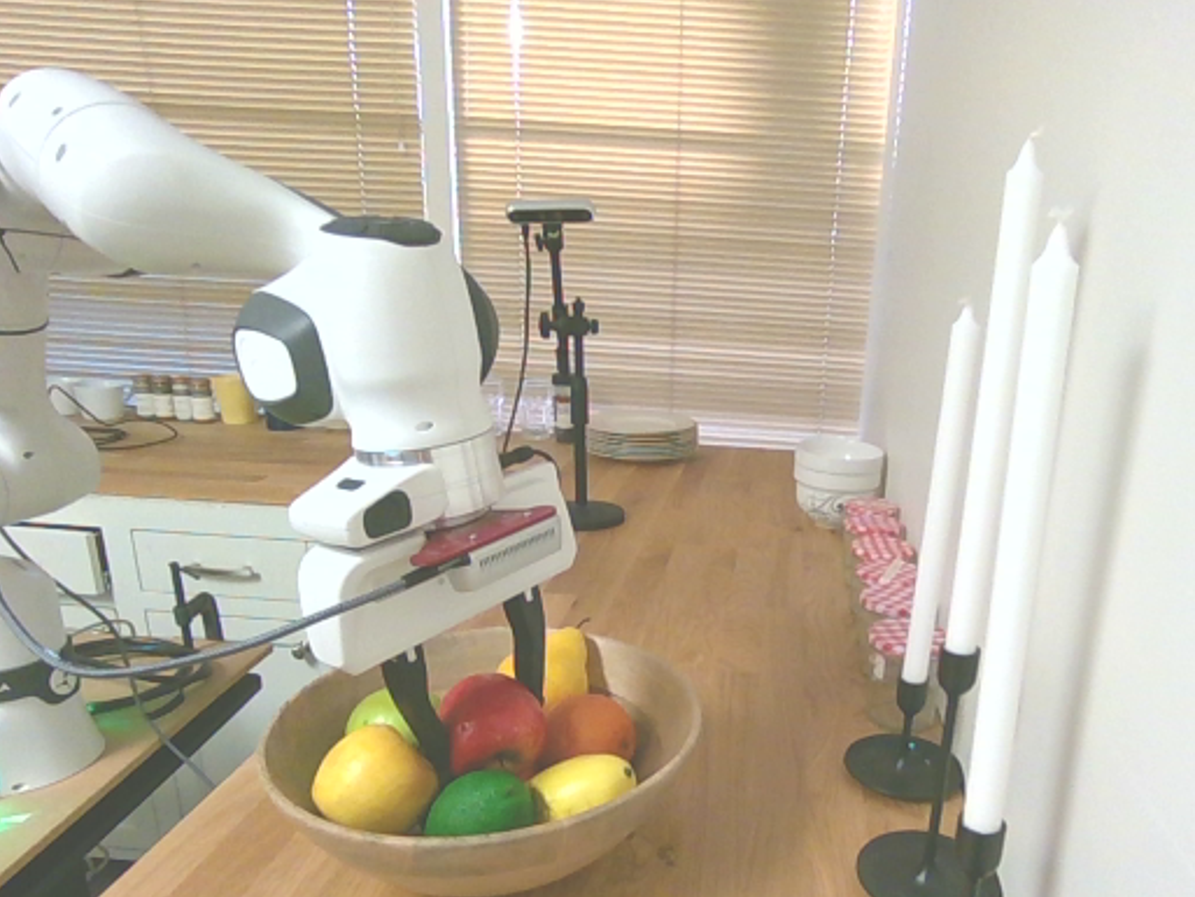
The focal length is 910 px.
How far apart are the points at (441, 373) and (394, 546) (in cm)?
10.6
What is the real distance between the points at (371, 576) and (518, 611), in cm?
12.5
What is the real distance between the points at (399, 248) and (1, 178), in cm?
42.3
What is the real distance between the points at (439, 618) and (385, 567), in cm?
5.3
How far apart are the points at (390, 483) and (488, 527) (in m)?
0.089
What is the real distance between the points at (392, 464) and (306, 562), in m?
0.076
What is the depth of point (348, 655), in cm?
54.3
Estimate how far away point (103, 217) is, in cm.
64.6
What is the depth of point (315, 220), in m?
0.690
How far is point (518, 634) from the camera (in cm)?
66.3
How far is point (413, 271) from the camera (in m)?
0.516
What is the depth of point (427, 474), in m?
0.545
